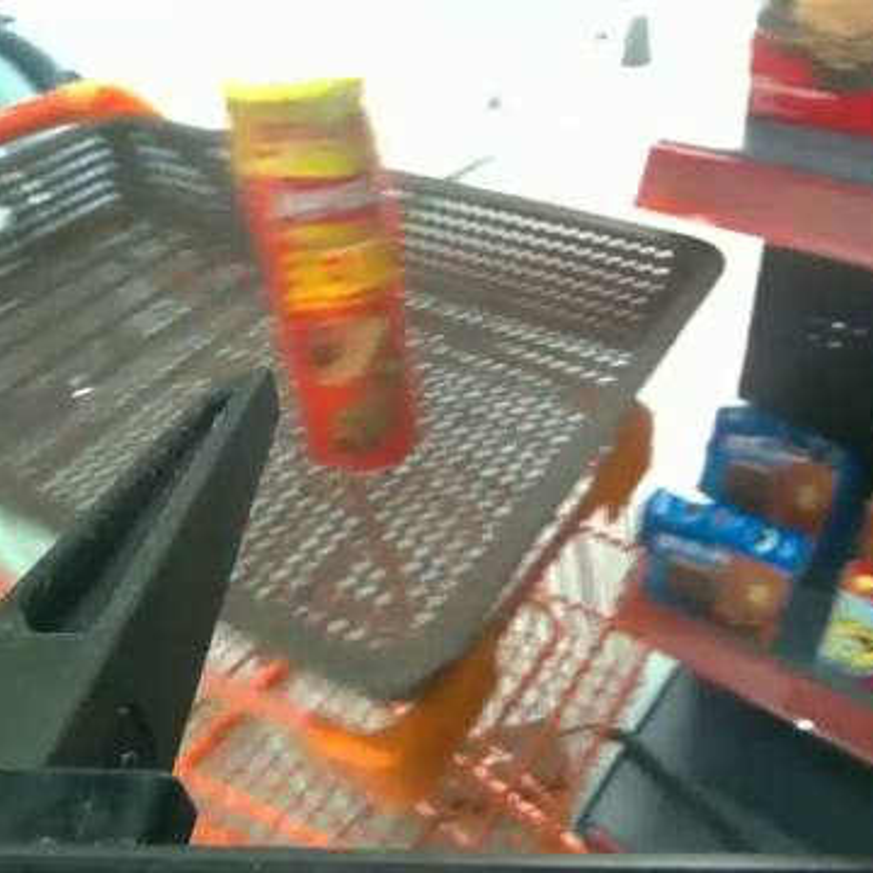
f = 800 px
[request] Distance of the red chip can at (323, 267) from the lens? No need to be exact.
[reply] 35cm
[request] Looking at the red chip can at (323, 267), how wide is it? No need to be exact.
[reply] 6cm
